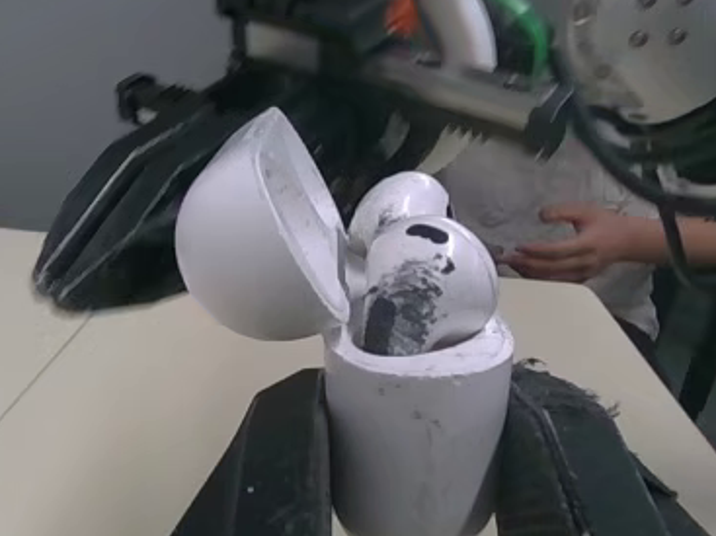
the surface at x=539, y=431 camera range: 7 centimeters
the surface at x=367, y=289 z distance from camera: 8 centimeters
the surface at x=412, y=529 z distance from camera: 8 centimeters
